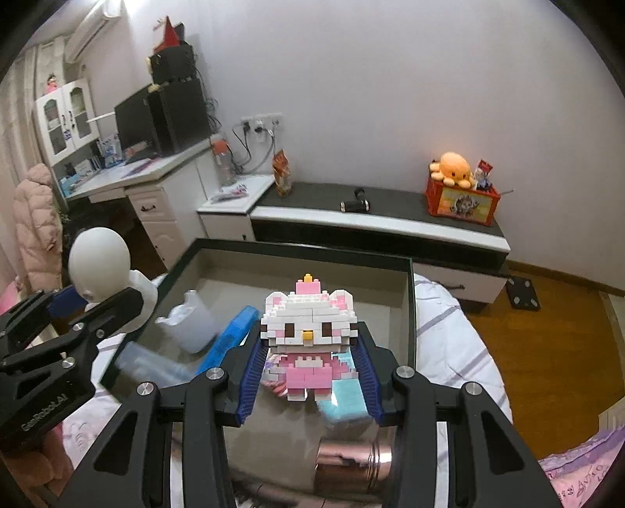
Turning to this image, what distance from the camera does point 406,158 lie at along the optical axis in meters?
1.010

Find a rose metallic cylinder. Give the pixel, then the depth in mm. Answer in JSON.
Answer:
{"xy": [352, 465], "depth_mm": 119}

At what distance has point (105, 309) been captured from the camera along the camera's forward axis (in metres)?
0.091

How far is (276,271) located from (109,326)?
222 mm

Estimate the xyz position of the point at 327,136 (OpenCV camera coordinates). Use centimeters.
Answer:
(9.3, -63.9, 105.3)

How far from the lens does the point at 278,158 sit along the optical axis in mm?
1038

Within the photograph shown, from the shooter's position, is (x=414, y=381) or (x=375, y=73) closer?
(x=414, y=381)

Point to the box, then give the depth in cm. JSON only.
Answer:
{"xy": [410, 281], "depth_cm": 22.7}

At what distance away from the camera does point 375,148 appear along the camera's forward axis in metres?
1.024

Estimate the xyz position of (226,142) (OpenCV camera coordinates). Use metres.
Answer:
(-0.463, -0.710, 1.179)

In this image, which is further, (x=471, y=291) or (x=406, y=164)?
(x=406, y=164)

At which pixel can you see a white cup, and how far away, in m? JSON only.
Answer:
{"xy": [191, 322], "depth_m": 0.219}

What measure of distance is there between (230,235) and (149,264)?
2.921 ft

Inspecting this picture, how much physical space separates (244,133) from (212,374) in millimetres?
1336

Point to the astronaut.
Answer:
[100,268]

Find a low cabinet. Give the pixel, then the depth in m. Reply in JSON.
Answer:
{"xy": [391, 223], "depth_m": 0.912}

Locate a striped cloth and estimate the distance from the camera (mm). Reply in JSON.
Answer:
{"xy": [449, 344], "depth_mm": 218}

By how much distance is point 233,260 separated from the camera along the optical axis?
31.0 cm

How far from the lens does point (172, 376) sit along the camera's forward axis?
0.165 m

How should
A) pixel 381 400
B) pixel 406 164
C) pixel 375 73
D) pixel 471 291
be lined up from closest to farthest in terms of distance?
1. pixel 381 400
2. pixel 375 73
3. pixel 471 291
4. pixel 406 164

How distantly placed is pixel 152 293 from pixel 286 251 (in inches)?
6.70

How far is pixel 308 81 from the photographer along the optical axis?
0.871 meters

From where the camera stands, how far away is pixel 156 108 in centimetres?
77.2
